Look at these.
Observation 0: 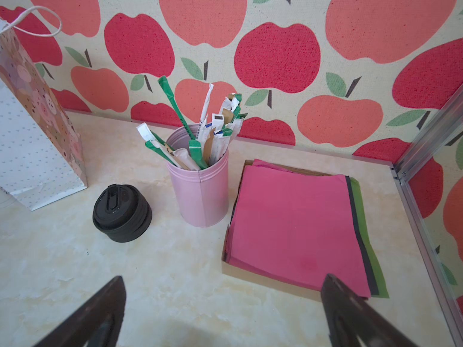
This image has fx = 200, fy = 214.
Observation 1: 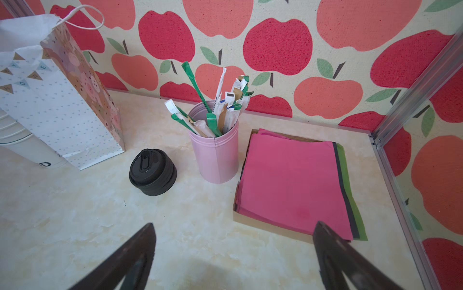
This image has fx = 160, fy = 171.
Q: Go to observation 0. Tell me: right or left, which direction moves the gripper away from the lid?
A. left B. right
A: B
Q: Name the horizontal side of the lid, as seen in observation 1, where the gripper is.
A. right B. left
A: A
